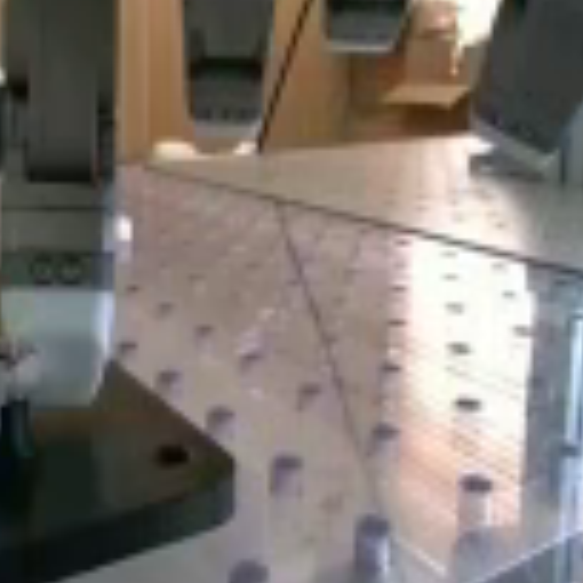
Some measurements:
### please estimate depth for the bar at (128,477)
~5.1 inches

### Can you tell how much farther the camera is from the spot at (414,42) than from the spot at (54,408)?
~127.7 inches

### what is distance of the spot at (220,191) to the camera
~18.2 inches

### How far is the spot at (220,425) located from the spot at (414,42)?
~131.9 inches

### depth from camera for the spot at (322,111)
~135.3 inches

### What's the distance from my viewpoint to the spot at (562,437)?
~6.5 inches

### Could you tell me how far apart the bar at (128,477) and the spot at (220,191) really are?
~13.3 inches

